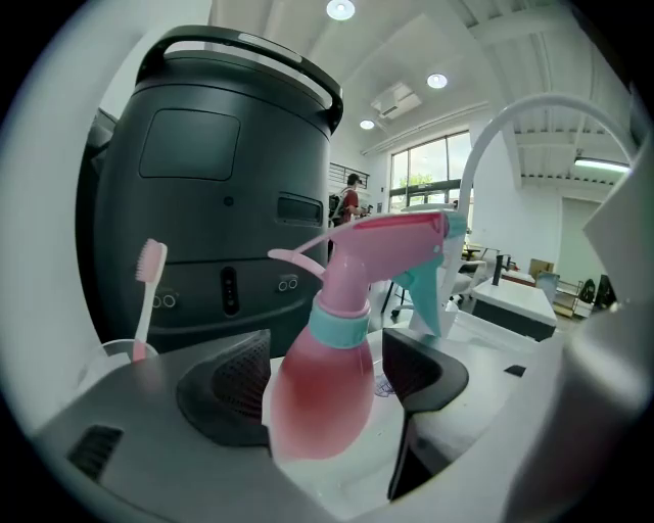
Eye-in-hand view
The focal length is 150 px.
Q1. How far is it from the surface at (x=433, y=146) over to the surface at (x=221, y=175), in meters? A rough figure will do. Number only.
A1. 6.73

Q2. How far is it from the surface at (x=229, y=165) over to the surface at (x=233, y=208), in meters? A rough figure will do. Number only.
A2. 0.07

Q3. How far is it from the surface at (x=312, y=151) over to the surface at (x=280, y=310), in meters? A rough figure will do. Number only.
A3. 0.37

Q4. I'd like the distance from the camera to the surface at (x=221, y=175). In meters, please. A rough figure will do. Number only.
A4. 0.21

Q5. What's the distance from my viewpoint to the surface at (x=233, y=208), in meters? A rough figure will do. Number only.
A5. 0.23

Q6. Next: the surface at (x=425, y=145) or the surface at (x=229, y=165), which is closer to the camera?
A6. surface at (x=229, y=165)

Q7. In terms of distance from the camera, does the surface at (x=433, y=146) exceed the surface at (x=312, y=151)?
A7. yes

Q8. what depth is the surface at (x=280, y=310) at
In meters, please. A rough figure will do. Number only.
A8. 0.33

